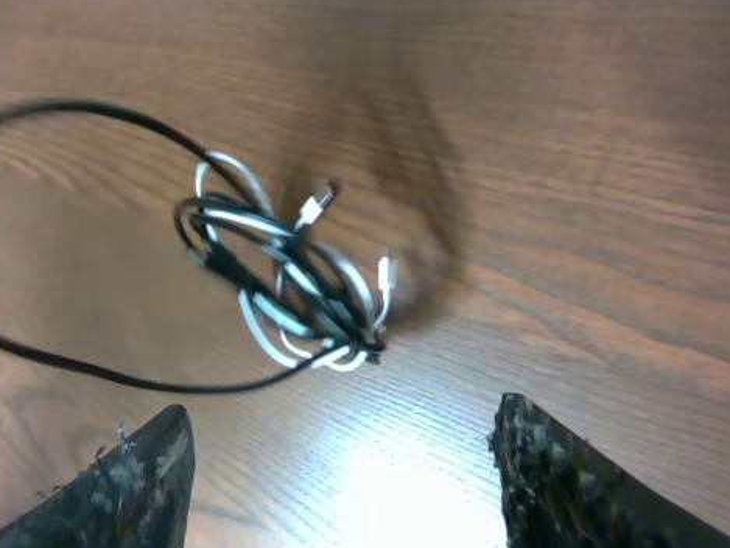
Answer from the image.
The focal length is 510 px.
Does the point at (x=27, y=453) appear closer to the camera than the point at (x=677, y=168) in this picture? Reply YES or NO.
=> NO
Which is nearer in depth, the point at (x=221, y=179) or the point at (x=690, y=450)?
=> The point at (x=690, y=450)
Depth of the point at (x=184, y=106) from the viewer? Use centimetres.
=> 40.6 cm
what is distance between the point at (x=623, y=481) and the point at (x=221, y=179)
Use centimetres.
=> 36.2 cm
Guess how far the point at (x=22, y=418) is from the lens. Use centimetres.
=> 46.8 cm
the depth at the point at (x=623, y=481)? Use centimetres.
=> 6.7 cm
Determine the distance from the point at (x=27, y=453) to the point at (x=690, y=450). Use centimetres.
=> 53.1 cm
